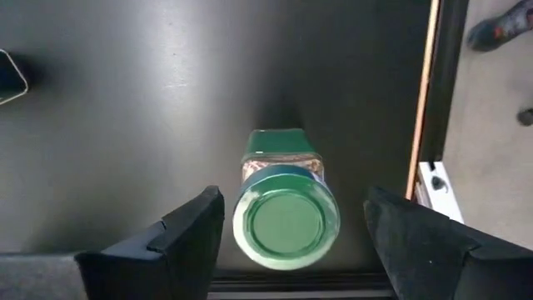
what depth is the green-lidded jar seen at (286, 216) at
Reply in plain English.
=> The distance from the camera to the green-lidded jar seen at (286, 216) is 10.6cm.
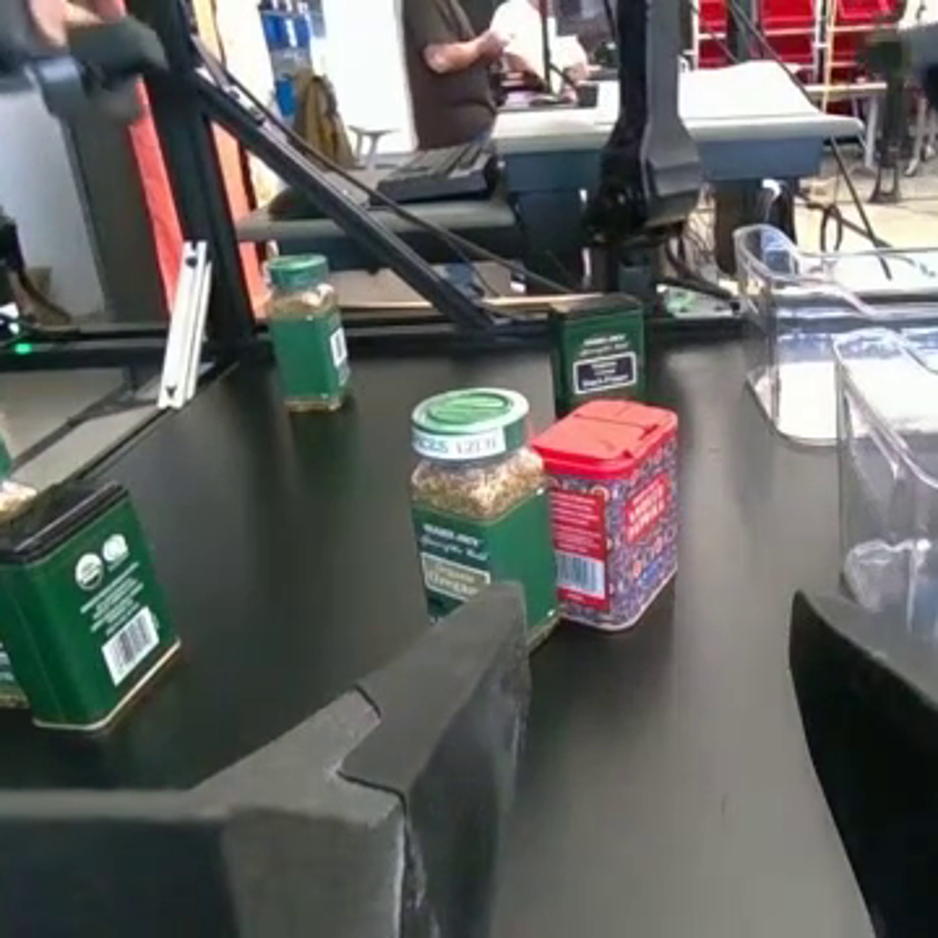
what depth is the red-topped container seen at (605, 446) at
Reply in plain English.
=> The distance from the camera to the red-topped container seen at (605, 446) is 35.5cm.
